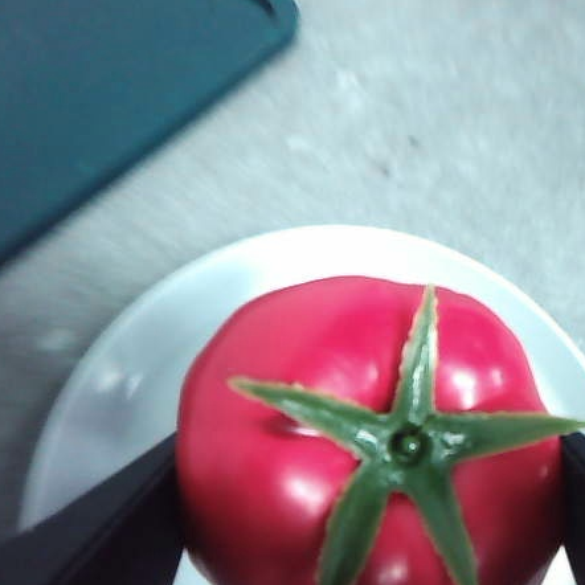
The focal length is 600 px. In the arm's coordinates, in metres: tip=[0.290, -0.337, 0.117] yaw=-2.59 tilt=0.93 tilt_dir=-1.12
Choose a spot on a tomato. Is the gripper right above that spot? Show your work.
Tomato: at (446, 524)
Spot straight below the gripper: (380, 439)
Error right in the picture ≈ 0.005 m
Error up in the picture ≈ -0.023 m
Picture right, in the arm's axes = (cos(yaw), sin(yaw)) = (cos(-2.59), sin(-2.59)) = (-0.852, -0.524)
Picture up, in the arm's axes = (-sin(yaw), cos(yaw)) = (0.524, -0.852)
Move = error right × picture right + error up × picture up = 0.005 × (-0.852, -0.524) + (-0.023) × (0.524, -0.852) = (-0.016, 0.017) m
Goal = tip + move = (0.290, -0.337) + (-0.016, 0.017) = (0.274, -0.320) m
Distance to move = √((-0.016)² + 0.017²) = 0.023 m
Lined up (within 0.02 m)? 0.023 ≥ 0.02, so no
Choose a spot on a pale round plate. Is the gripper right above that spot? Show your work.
Pale round plate: at (114, 412)
Spot straight below the gripper: (380, 439)
Error right in the picture ≈ -0.075 m
Error up in the picture ≈ 0.029 m
Picture right, in the arm's axes = (cos(yaw), sin(yaw)) = (cos(-2.59), sin(-2.59)) = (-0.852, -0.524)
Picture up, in the arm's axes = (-sin(yaw), cos(yaw)) = (0.524, -0.852)
Move = error right × picture right + error up × picture up = -0.075 × (-0.852, -0.524) + 0.029 × (0.524, -0.852) = (0.079, 0.015) m
Goal = tip + move = (0.290, -0.337) + (0.079, 0.015) = (0.369, -0.322) m
Distance to move = √(0.079² + 0.015²) = 0.080 m
Lined up (within 0.02 m)? 0.080 ≥ 0.02, so no
